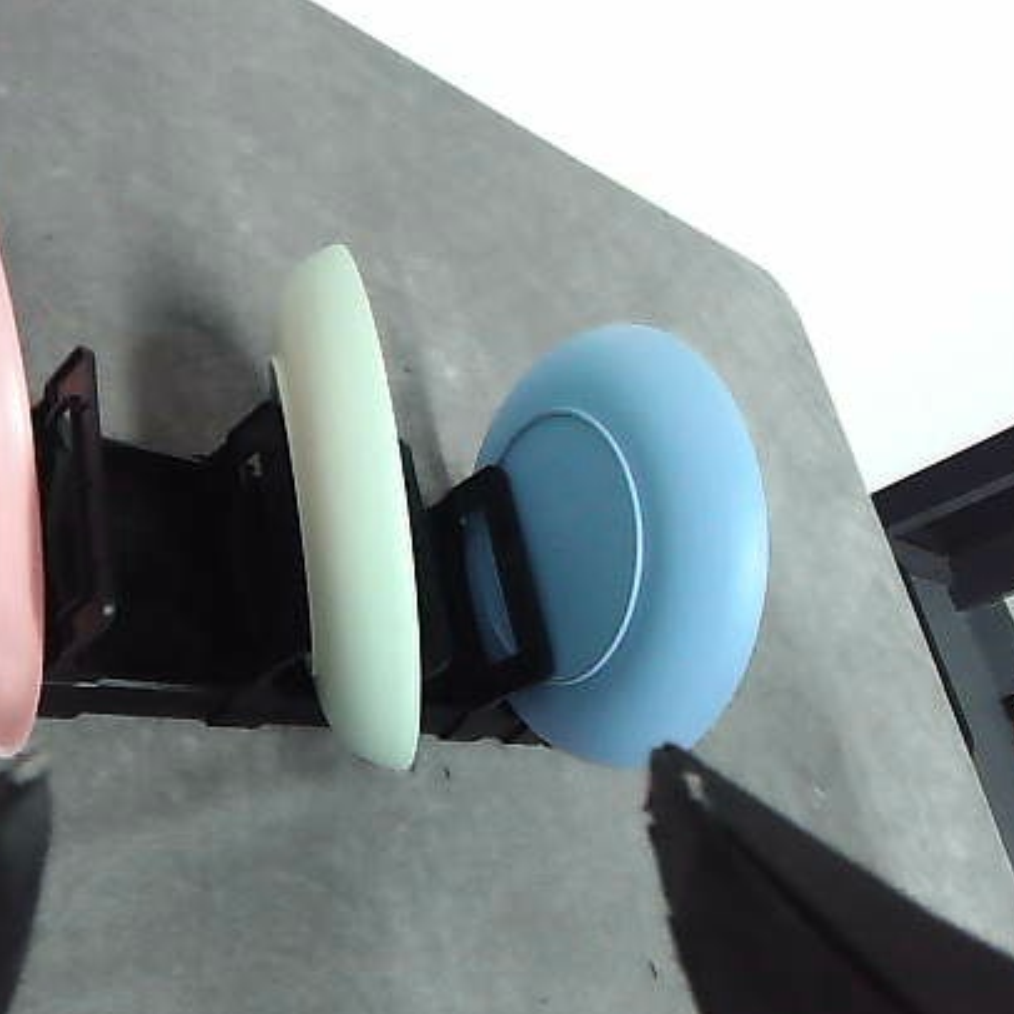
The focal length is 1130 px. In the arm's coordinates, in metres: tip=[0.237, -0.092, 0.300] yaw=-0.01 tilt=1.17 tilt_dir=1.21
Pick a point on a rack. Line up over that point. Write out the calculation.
Rack: pixel (158, 585)
Going straight down, the gripper lands: left of the picture
Offset right in the picture: about 0.100 m
Offset up in the picture: about 0.216 m
Picture right, in the arm's axes = (cos(yaw), sin(yaw)) = (cos(-0.01), sin(-0.01)) = (1.000, -0.010)
Picture up, in the arm's axes = (-sin(yaw), cos(yaw)) = (0.010, 1.000)
Move = offset right * picture right + offset up * picture up = 0.100 * (1.000, -0.010) + 0.216 * (0.010, 1.000) = (0.102, 0.215) m
Target = tip + move = (0.237, -0.092) + (0.102, 0.215) = (0.339, 0.123) m
Length of the move = sqrt(0.102^2 + 0.215^2) = 0.238 m
Lined up before the move (within 0.02 m)? 0.238 >= 0.02, so no
